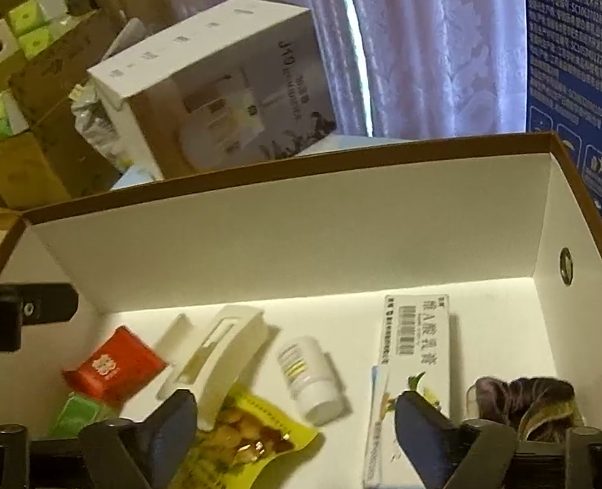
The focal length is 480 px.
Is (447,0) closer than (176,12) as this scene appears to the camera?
Yes

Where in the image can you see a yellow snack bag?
(232, 452)

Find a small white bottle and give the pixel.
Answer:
(314,374)

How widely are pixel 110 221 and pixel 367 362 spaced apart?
0.186 meters

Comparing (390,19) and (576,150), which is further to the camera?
(390,19)

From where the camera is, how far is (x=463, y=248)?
0.955 ft

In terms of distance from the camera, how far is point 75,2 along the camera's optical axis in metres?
1.076

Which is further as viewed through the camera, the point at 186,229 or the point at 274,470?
the point at 186,229

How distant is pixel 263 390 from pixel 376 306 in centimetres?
9.3

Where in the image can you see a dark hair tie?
(526, 400)

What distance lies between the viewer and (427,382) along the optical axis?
0.236 m

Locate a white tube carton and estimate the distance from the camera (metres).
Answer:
(412,348), 0.257 metres

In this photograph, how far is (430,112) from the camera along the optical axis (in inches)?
52.75

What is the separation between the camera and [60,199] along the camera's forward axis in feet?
3.372

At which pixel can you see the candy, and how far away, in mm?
[114,367], 307 mm

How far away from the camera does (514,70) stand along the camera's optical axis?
1.142m

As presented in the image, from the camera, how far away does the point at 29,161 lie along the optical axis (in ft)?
3.123

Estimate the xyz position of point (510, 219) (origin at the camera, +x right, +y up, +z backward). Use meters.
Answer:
(0.124, 0.016, -0.271)

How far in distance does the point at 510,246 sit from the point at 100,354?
283 mm

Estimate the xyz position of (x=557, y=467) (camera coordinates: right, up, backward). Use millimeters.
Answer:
(49, -41, -76)

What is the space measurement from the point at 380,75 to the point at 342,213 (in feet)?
3.790

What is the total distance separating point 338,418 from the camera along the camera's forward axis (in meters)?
0.272

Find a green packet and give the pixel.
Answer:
[78,413]
